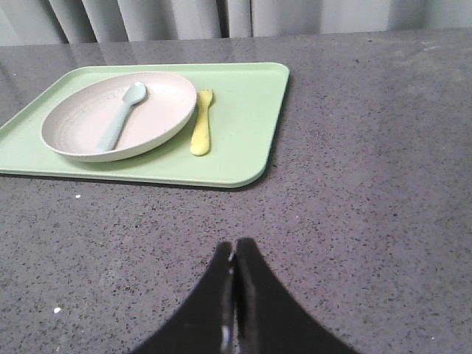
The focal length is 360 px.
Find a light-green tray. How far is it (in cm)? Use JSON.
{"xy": [248, 90], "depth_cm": 51.1}
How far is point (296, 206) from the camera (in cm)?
33.6
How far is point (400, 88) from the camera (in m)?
0.466
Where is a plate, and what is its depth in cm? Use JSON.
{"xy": [72, 129], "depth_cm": 47.8}
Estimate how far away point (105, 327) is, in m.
0.271
